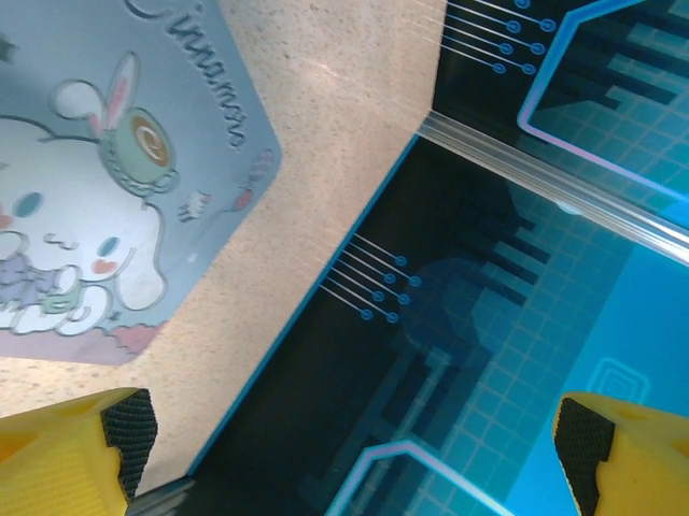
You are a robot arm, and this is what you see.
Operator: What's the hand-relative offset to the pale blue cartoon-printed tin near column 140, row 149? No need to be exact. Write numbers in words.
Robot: Seven centimetres left, then four centimetres up, then seven centimetres forward.
